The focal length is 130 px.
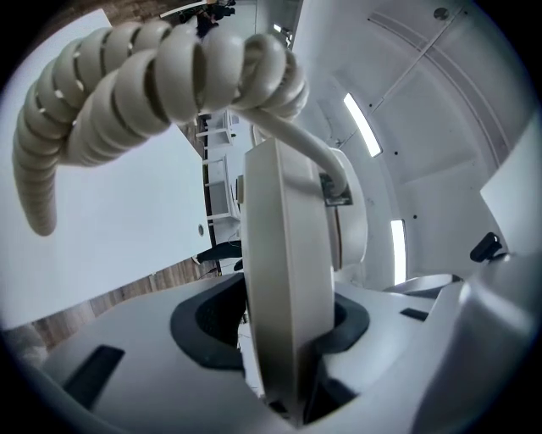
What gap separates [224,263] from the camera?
245.4cm

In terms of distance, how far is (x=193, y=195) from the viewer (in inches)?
23.19

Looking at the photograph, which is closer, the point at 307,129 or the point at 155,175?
the point at 155,175

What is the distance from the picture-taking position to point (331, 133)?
2.54 m

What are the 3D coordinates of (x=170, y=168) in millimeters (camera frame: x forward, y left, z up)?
(408, 388, 179)

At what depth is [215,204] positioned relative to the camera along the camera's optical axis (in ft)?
8.89

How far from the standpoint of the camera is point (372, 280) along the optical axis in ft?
7.39

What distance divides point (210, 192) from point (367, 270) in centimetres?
406.4

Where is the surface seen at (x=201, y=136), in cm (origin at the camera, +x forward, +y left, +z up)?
(252.8, 160.5, 181.6)

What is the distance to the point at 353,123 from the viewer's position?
2.00 m

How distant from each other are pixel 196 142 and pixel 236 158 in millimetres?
939

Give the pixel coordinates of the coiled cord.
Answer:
(128,84)

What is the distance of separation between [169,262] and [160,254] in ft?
0.15

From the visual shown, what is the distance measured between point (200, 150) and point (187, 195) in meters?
2.61

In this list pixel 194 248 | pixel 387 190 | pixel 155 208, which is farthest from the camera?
pixel 387 190

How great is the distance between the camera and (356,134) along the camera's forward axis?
6.476ft

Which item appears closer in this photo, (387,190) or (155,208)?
(155,208)

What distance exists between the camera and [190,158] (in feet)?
1.95
